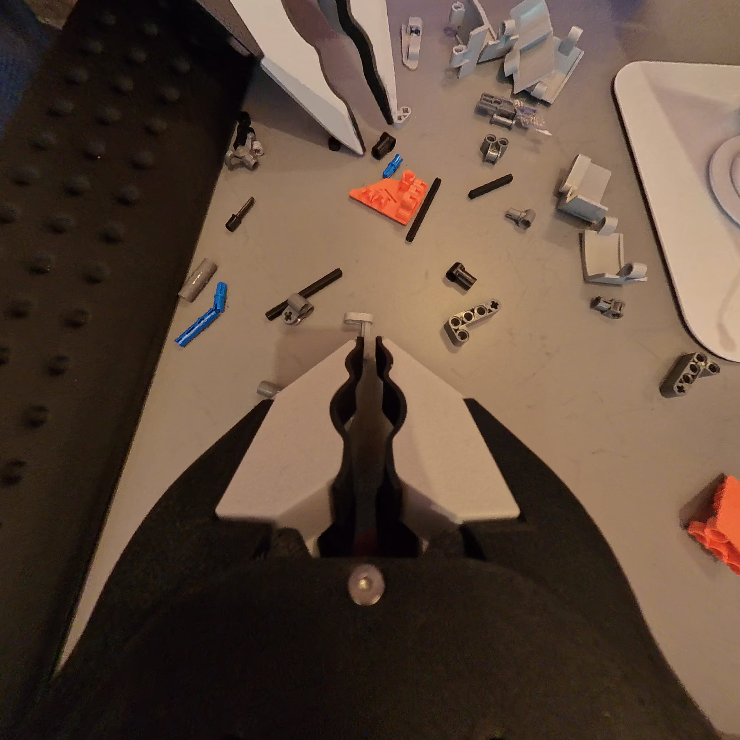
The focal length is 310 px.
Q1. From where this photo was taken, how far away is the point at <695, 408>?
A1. Its depth is about 168 mm.

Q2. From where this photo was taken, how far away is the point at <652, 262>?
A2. Its depth is about 190 mm.

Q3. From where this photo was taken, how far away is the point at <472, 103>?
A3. Its depth is about 210 mm.

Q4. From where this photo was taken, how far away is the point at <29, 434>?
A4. Its depth is about 123 mm.

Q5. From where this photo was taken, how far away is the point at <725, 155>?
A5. Its depth is about 204 mm.

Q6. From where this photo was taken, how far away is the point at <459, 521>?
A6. Its depth is about 63 mm.

